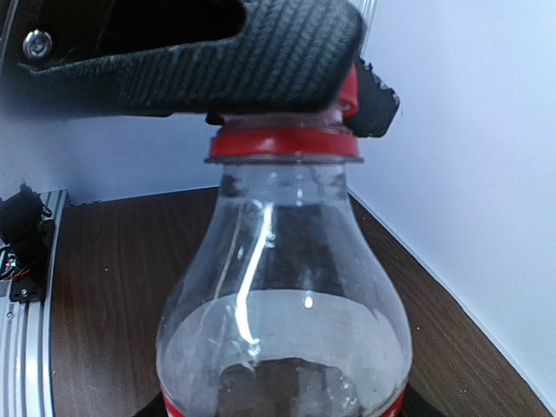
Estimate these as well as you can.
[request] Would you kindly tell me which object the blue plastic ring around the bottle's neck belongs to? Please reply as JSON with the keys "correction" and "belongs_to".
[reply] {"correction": "The ring around the bottle's neck is red, not blue.", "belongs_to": "the clear plastic bottle"}
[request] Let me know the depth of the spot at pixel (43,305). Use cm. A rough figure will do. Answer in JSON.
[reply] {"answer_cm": 34}
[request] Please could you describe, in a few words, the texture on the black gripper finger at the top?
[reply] Fine ridged lines
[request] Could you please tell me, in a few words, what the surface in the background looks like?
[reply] A dark brown, wood-look surface
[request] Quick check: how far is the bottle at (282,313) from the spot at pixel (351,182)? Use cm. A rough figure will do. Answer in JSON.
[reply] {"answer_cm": 77}
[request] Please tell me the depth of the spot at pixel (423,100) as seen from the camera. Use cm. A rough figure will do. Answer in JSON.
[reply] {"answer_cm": 56}
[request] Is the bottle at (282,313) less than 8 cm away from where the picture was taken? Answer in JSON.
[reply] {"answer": true}
